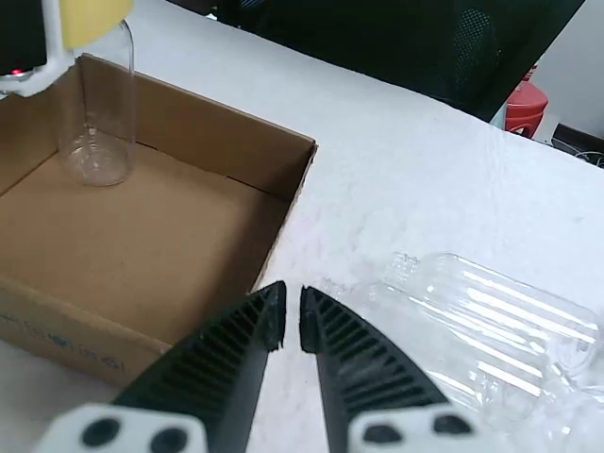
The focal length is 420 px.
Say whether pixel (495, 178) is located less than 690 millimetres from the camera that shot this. Yes
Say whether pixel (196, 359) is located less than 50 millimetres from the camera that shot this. No
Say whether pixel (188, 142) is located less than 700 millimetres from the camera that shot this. Yes
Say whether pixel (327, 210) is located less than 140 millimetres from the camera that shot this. No
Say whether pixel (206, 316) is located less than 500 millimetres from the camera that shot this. Yes
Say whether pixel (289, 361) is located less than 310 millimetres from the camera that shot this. Yes
